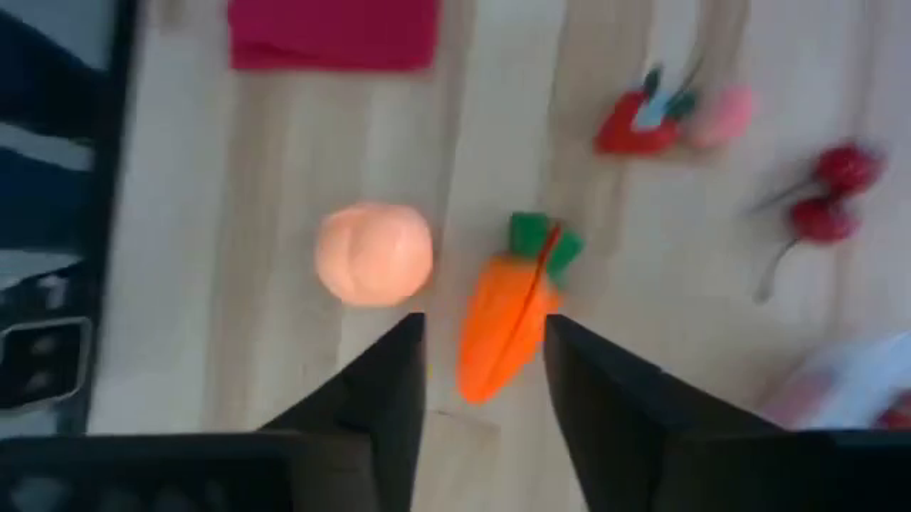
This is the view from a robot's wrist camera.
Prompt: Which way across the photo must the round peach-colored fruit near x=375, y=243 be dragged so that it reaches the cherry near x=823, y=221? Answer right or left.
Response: right

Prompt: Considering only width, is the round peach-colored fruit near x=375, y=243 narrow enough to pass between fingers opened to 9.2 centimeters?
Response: yes

